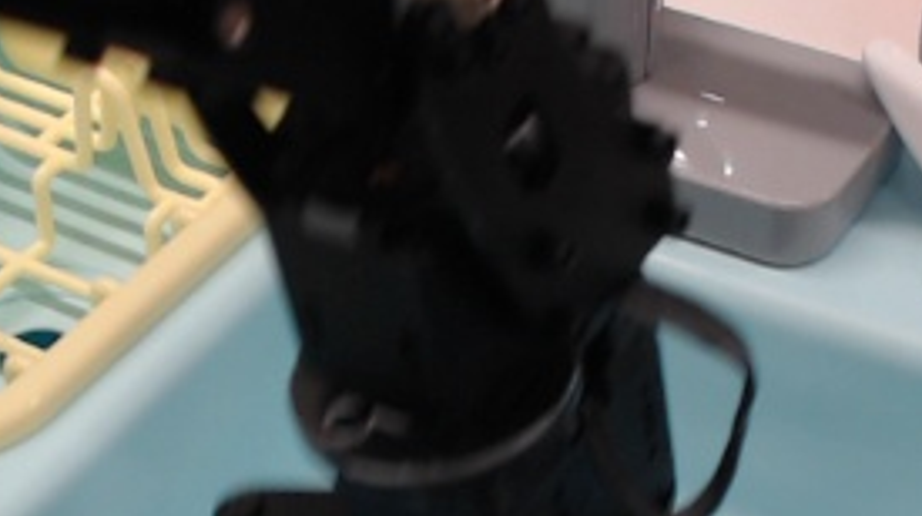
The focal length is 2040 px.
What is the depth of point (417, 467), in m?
0.267
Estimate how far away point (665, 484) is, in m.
0.321
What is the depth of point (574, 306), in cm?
26.2
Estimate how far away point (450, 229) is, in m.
0.248
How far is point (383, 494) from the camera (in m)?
0.288
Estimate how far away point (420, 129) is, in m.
0.261
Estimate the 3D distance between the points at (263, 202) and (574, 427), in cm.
5.9
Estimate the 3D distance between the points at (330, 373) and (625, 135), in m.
0.051
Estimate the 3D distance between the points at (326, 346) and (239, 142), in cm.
2.9
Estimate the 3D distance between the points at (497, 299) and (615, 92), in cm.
3.3
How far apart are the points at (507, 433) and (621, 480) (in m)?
0.044
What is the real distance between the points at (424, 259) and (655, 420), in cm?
7.4
